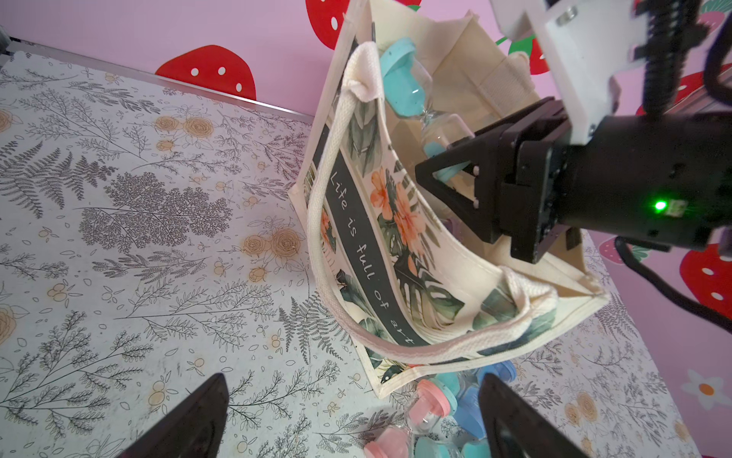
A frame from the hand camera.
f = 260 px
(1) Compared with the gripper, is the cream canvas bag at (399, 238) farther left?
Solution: no
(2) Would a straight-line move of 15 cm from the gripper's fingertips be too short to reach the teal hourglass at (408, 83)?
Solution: yes
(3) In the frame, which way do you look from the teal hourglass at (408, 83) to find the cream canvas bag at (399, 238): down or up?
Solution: down
